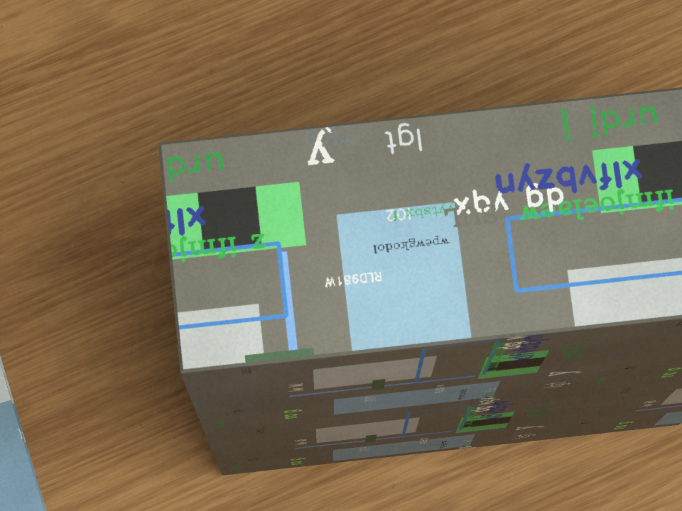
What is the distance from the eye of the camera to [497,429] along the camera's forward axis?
0.710 metres

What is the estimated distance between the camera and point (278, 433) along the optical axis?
26.10 inches

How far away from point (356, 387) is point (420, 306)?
0.189 ft

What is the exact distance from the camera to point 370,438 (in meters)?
0.696

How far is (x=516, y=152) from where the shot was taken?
0.550 m

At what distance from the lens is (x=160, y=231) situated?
2.513ft

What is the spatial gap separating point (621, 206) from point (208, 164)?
0.103 m

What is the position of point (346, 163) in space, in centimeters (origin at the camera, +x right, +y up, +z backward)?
(0.1, 2.3, -54.9)

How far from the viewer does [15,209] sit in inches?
30.21

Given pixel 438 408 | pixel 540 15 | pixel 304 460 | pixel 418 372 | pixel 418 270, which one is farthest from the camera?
pixel 540 15

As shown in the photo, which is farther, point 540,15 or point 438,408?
point 540,15

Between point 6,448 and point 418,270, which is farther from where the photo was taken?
point 6,448

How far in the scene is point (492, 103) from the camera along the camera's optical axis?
776mm

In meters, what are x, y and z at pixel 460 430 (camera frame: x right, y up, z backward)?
(0.038, -0.056, -0.702)

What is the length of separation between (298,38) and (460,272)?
0.255 m

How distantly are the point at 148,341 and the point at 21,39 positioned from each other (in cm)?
11.8

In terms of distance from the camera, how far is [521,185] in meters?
0.548
